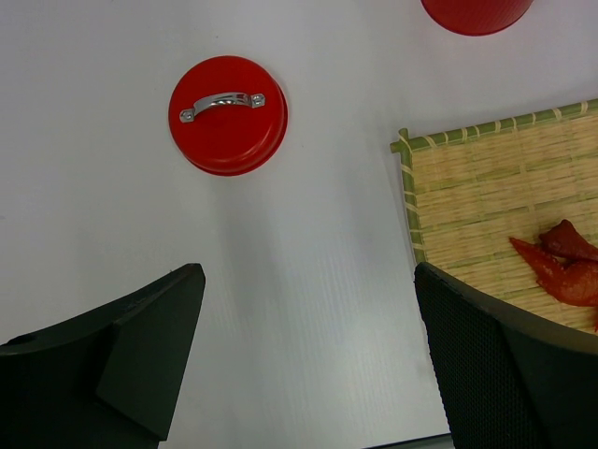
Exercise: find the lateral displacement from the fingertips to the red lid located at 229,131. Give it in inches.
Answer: 2.7 in left
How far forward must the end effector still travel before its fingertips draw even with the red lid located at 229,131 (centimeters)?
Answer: Roughly 18.6 cm
